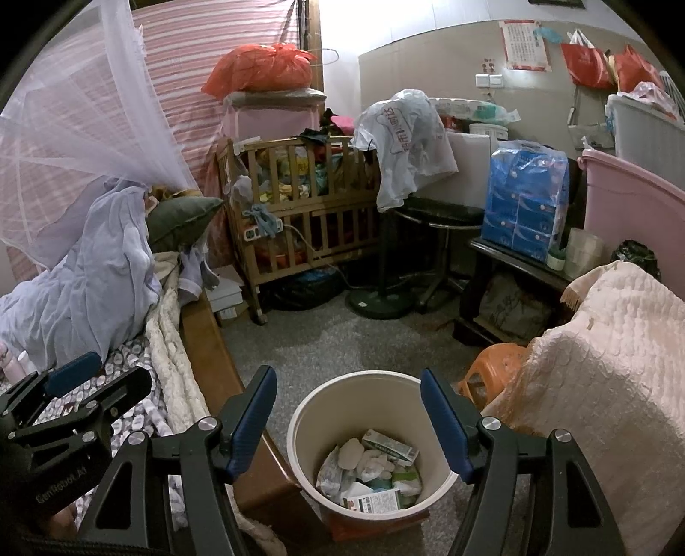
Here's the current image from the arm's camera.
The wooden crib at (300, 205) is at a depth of 110 cm.
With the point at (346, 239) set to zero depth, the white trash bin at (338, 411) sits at -85 cm.
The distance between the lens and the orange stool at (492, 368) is 66 cm.
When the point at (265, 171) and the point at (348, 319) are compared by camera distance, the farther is the point at (348, 319).
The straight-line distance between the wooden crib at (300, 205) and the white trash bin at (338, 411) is 91 cm.
